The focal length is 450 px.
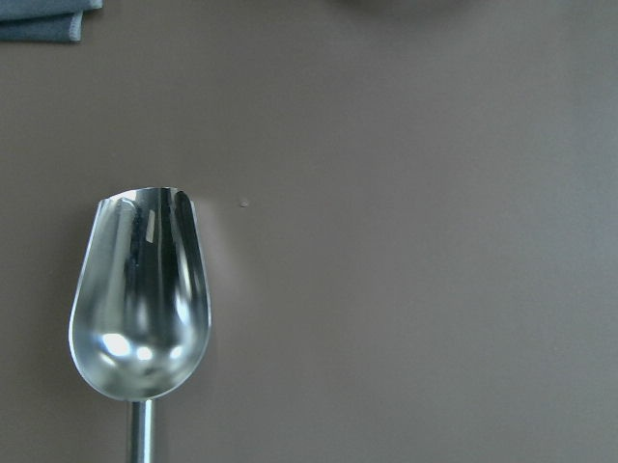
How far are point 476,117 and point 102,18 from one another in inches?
11.48

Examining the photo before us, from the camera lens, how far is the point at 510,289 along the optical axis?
12.59 inches

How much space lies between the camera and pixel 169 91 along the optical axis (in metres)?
0.340

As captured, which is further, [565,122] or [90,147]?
[90,147]

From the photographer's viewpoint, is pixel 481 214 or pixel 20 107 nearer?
pixel 481 214

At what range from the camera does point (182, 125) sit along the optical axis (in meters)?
0.339

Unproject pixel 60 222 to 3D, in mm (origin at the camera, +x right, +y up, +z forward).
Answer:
(-194, 6, 347)

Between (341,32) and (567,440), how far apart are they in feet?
1.108

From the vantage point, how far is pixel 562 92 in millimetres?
315

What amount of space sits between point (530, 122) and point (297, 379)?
0.252 m

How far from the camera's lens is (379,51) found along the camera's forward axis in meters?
0.327

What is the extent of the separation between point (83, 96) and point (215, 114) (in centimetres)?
10.5

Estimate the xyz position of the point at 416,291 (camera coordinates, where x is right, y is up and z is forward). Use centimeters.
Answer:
(7.8, -4.5, 32.6)

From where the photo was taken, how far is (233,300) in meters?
0.337

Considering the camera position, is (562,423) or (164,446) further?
(164,446)

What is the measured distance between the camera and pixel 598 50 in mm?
313

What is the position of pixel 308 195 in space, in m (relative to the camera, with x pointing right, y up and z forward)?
(-0.001, 0.026, 0.332)

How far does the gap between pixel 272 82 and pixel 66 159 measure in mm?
171

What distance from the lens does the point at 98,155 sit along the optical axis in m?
0.344

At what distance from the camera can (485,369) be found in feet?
1.058

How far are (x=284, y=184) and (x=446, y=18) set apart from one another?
0.550 feet
